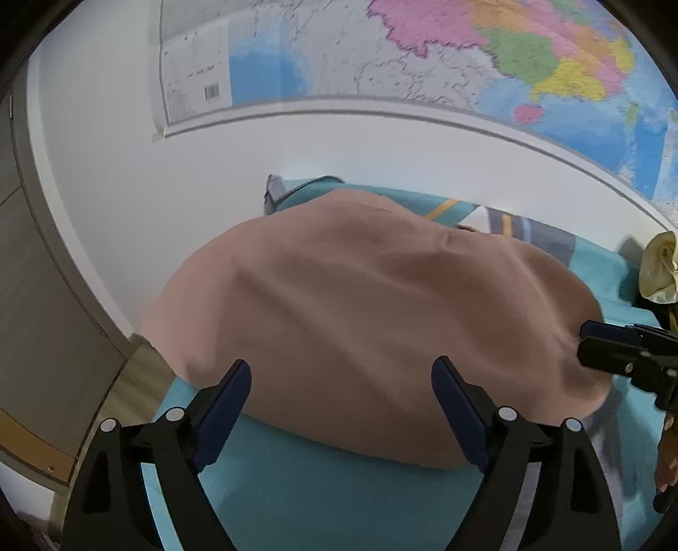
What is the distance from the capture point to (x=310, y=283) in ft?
0.62

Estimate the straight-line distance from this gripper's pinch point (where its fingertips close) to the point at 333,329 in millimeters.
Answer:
30

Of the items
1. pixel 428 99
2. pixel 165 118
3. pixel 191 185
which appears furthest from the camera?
pixel 191 185

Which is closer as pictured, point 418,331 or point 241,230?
point 418,331

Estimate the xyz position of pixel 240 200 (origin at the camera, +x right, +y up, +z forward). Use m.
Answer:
(-0.149, 0.140, 0.358)

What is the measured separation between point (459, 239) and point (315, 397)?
6.56 inches

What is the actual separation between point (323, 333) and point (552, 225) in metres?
0.33

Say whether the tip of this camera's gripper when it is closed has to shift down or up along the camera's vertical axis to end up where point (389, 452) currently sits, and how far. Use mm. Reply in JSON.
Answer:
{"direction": "down", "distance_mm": 54}

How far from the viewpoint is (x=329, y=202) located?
0.27 m

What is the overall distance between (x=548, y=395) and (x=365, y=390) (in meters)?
0.11

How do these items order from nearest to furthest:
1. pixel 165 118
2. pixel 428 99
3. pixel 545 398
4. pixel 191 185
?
pixel 545 398 → pixel 428 99 → pixel 165 118 → pixel 191 185

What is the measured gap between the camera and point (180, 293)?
0.20 metres

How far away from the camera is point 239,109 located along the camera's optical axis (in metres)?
0.26

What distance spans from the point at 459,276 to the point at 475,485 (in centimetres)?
14.3

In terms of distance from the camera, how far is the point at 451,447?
0.12 metres

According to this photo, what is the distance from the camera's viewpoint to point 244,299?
18.6 centimetres

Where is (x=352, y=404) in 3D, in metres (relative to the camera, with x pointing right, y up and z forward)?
(0.007, -0.059, 0.129)

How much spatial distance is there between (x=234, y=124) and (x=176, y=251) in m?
0.32

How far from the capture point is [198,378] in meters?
0.16

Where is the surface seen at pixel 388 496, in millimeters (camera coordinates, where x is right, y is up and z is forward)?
(29, -119, 118)

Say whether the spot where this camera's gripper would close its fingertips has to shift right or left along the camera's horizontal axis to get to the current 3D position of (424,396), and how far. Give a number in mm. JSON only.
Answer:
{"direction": "right", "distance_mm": 44}

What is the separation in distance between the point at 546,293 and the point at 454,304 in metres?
0.10

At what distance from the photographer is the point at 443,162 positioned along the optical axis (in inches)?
10.08

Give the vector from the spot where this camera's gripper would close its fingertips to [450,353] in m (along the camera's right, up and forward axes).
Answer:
(0.063, 0.001, 0.005)

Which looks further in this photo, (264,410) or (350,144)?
(350,144)

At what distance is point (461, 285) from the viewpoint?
0.533 feet

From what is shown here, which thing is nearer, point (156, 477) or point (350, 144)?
point (156, 477)
